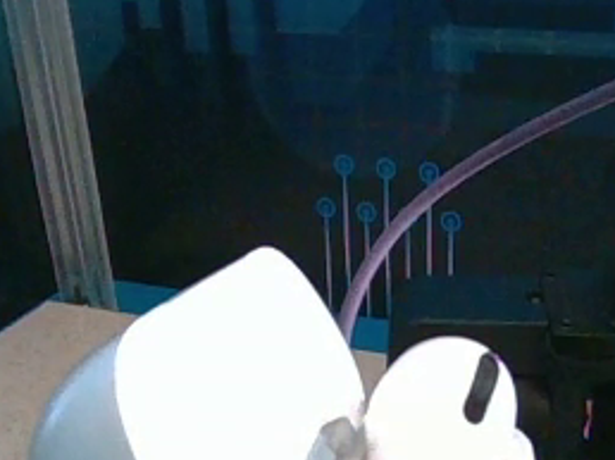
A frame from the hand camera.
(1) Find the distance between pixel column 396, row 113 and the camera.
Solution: 72.8 cm.
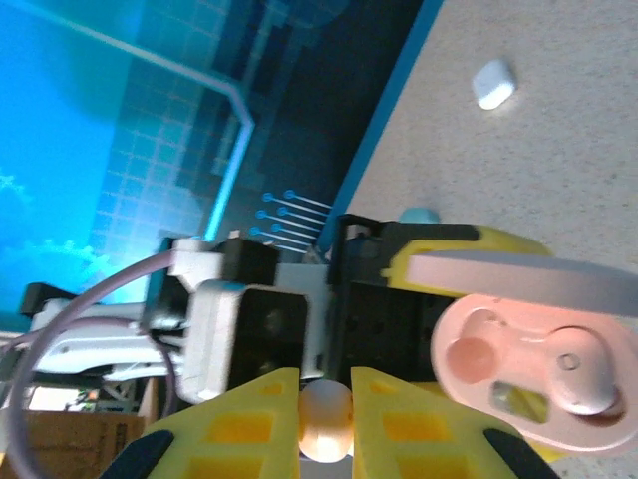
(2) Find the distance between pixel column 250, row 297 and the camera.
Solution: 12.6 cm.
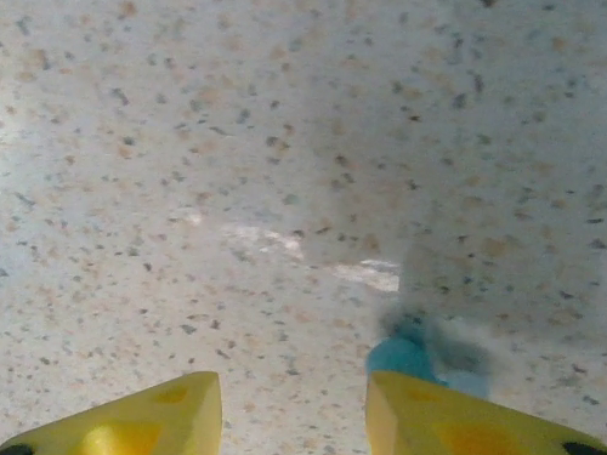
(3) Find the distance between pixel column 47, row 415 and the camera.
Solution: 18.2 cm.
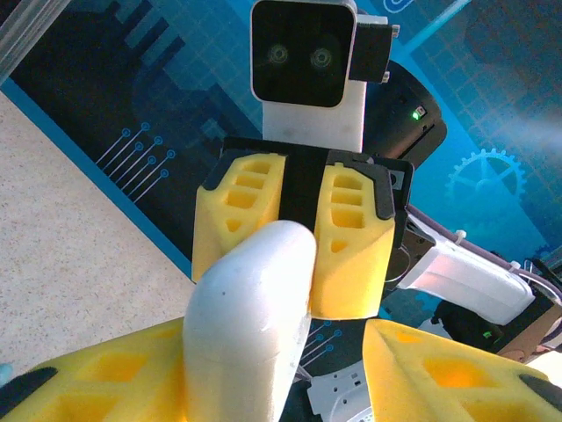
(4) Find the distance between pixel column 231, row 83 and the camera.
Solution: 65.3 cm.
